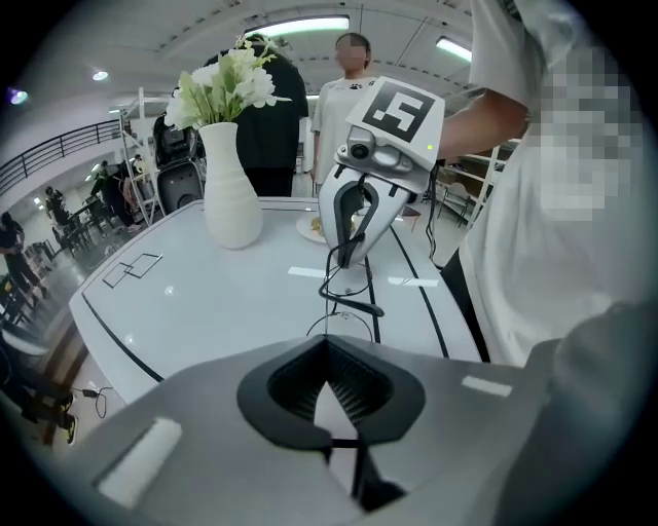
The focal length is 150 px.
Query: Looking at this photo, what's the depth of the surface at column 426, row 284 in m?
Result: 0.214 metres.
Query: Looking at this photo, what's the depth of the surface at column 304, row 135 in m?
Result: 4.945 metres.
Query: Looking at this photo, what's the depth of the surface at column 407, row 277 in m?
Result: 0.225 metres.
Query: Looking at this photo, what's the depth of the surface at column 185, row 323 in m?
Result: 0.148 metres.
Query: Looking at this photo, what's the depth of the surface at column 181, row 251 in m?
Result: 0.260 metres.
